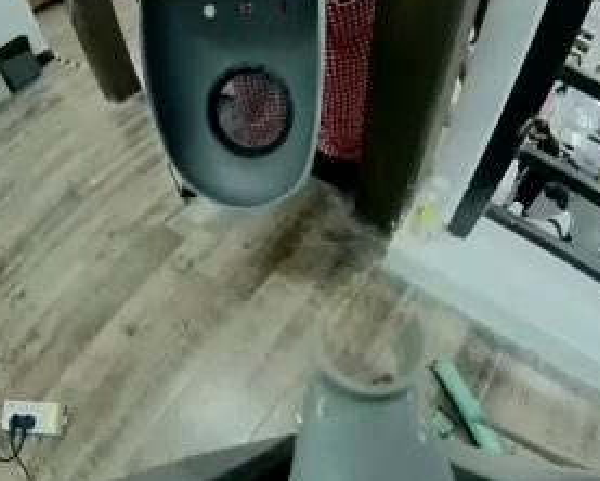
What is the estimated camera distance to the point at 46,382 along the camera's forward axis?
714mm

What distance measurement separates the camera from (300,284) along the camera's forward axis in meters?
0.847

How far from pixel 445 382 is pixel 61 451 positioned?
0.929 m

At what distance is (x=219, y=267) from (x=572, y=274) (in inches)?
38.16

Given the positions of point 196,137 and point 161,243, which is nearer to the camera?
point 196,137

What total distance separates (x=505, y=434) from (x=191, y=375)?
74.4 cm

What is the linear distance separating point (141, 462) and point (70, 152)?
4.182 ft

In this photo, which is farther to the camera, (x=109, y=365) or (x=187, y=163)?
(x=109, y=365)

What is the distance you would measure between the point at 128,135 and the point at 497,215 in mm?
1380

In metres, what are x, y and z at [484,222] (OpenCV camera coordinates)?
(0.502, -0.059, 0.818)

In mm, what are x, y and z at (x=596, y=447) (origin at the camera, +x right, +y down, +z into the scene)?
(735, 501, 523)

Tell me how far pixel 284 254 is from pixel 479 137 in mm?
579

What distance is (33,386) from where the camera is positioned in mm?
708

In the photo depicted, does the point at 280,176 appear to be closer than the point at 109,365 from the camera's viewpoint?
Yes

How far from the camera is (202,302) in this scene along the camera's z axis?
832 mm

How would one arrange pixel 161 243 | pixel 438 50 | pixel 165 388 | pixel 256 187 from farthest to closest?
pixel 161 243 → pixel 165 388 → pixel 256 187 → pixel 438 50

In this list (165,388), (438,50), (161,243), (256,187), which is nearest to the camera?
(438,50)

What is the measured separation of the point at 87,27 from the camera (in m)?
1.164

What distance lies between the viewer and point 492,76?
59.8 centimetres

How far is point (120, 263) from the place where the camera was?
0.921m

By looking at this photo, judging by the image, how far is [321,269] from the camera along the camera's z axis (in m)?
0.870

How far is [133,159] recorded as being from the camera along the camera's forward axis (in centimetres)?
120.0

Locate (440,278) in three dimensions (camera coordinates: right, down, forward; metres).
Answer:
(0.348, 0.090, 0.758)
